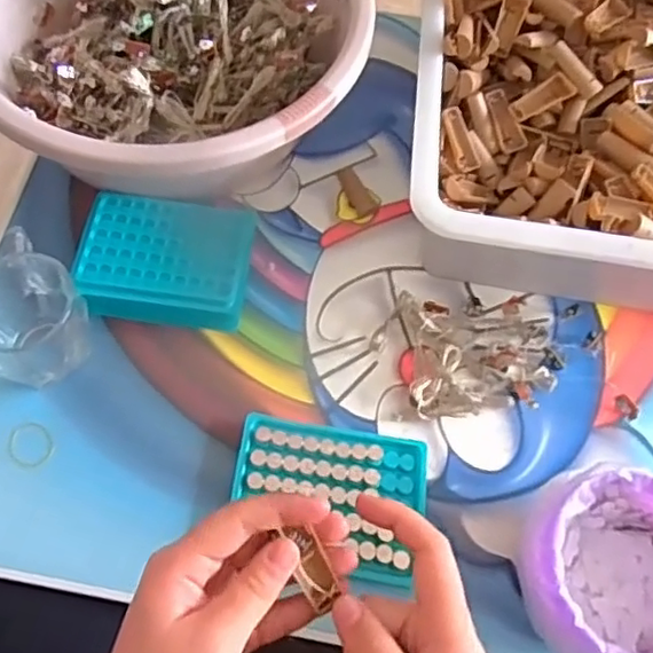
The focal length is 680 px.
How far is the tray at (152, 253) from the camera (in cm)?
54.2
